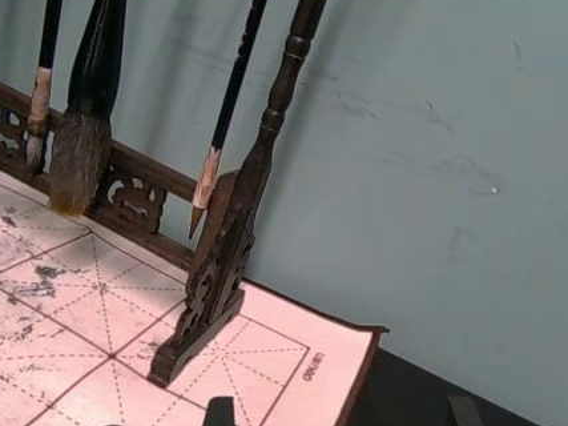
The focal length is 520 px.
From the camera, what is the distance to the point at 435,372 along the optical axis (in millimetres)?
411

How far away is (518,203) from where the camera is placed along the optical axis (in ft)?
1.185

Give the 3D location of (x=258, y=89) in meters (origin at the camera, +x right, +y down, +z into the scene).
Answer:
(-0.018, -0.093, 0.405)

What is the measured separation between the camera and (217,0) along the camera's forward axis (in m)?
0.399

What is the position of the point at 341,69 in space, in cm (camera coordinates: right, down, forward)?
(4.2, -10.2, 38.0)

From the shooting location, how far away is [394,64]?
36.7cm

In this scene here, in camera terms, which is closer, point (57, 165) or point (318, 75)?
point (57, 165)

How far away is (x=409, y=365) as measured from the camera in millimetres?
395

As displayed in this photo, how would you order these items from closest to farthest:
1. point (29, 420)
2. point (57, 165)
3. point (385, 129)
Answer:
1. point (29, 420)
2. point (57, 165)
3. point (385, 129)

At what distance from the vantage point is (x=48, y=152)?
14.93 inches

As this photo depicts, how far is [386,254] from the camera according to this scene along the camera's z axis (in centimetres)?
40.2

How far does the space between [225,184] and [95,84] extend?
0.295 ft

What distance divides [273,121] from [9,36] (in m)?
0.294

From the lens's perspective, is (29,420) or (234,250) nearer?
(29,420)

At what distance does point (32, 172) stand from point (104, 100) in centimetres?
9.0

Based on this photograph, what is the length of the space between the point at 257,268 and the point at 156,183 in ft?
0.459

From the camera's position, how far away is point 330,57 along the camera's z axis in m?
0.380

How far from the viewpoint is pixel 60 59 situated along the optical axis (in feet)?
1.422

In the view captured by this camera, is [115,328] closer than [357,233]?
Yes

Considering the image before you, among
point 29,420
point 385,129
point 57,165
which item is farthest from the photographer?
point 385,129

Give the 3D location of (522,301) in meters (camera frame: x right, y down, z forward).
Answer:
(0.179, 0.066, 0.377)

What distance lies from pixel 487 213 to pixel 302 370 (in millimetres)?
174

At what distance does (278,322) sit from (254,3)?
0.230m
